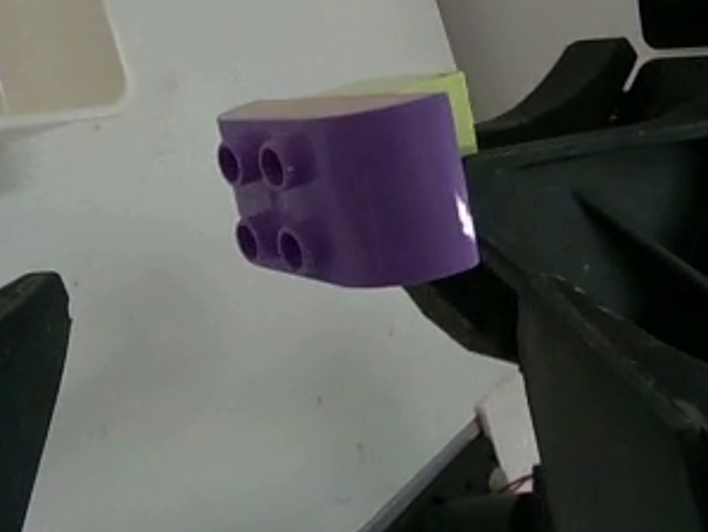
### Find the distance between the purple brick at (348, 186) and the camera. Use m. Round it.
approximately 0.16 m

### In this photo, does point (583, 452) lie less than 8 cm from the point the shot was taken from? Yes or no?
no

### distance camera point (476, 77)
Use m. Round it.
approximately 0.78 m

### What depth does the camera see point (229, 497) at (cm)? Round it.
approximately 43 cm

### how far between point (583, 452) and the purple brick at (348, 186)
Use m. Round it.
approximately 0.06 m

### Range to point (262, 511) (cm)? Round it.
approximately 45 cm

